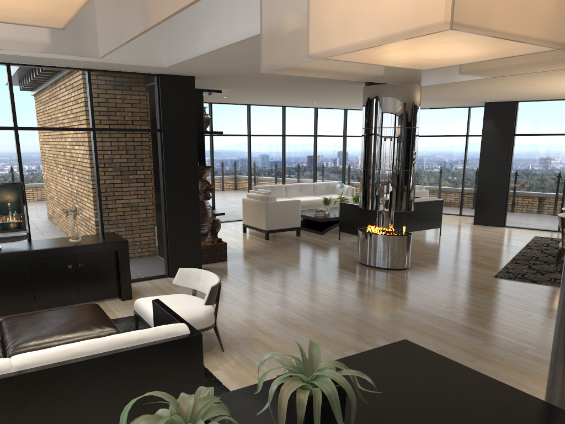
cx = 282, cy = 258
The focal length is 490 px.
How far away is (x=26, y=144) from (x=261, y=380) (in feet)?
18.0

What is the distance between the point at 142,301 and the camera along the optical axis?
4.54 metres

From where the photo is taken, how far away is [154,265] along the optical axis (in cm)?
687

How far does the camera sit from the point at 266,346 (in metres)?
4.60

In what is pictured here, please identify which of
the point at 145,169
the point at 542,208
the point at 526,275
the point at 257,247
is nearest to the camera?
the point at 145,169

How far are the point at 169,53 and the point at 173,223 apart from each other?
2213 mm

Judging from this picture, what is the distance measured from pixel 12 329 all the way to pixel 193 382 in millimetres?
1742

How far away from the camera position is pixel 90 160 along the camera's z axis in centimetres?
614

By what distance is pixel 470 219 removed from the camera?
39.9 feet

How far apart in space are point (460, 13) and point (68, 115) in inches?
240

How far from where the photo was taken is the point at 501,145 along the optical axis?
10.7 meters

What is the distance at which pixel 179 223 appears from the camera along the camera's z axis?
22.4ft

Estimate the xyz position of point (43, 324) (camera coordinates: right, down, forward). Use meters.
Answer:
(-1.88, 0.52, 3.83)

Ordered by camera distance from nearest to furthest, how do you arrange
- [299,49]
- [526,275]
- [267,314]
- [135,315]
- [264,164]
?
1. [299,49]
2. [135,315]
3. [267,314]
4. [526,275]
5. [264,164]

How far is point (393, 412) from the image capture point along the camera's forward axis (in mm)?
1514

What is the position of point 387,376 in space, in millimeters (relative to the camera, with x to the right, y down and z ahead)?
(374, 422, 1741)

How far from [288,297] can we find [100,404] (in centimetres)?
353

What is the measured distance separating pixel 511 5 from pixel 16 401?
2653 millimetres

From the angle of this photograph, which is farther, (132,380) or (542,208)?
(542,208)

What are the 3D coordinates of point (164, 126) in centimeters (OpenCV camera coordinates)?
(-157, -175, 645)

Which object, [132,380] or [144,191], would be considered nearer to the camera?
[132,380]

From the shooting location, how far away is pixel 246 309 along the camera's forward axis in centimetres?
561

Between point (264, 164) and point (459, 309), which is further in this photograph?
point (264, 164)
